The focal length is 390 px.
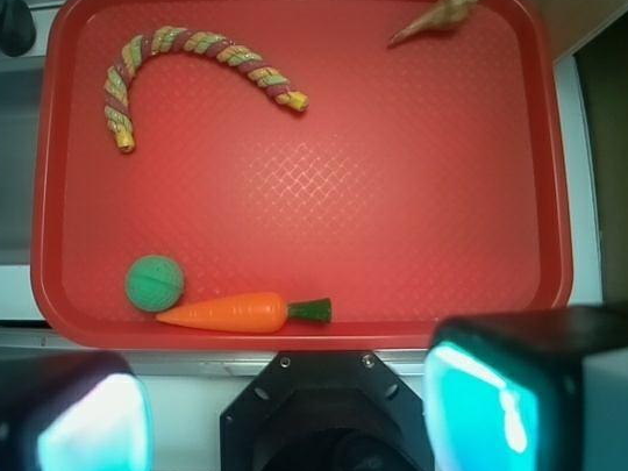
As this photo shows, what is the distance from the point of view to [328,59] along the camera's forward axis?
313mm

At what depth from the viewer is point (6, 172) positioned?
29.5cm

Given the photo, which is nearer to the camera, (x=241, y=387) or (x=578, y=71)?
(x=241, y=387)

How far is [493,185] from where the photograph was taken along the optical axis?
0.314m

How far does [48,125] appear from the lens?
0.275m

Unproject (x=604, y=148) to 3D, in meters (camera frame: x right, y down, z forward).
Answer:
(0.248, -0.075, 0.323)

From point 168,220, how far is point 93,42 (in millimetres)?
165

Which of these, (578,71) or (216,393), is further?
(578,71)

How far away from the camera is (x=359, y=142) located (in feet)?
1.010

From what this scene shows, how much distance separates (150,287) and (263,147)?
0.445 ft

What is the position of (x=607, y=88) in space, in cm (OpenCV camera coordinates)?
(24.8, -12.3, 31.4)

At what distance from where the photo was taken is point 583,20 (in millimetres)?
292

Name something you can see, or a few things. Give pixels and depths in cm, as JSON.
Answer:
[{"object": "tray", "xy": [402, 187], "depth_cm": 30.7}]

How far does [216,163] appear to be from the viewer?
296 millimetres

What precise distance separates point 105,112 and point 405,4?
0.866ft

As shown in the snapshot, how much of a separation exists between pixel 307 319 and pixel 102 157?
0.668 feet

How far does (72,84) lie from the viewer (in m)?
0.293
